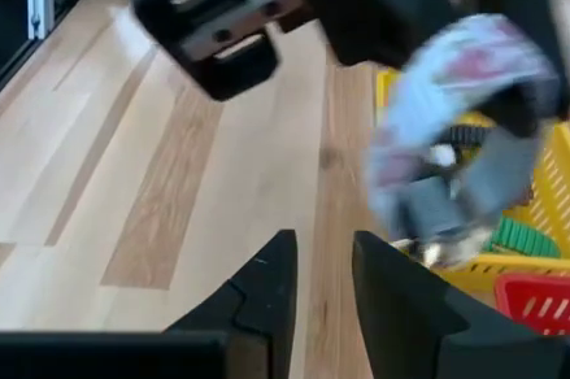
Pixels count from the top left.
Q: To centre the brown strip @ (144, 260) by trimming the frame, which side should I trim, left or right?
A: right
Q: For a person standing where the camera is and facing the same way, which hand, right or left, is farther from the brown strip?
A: right
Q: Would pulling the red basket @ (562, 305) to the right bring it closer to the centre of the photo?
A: no
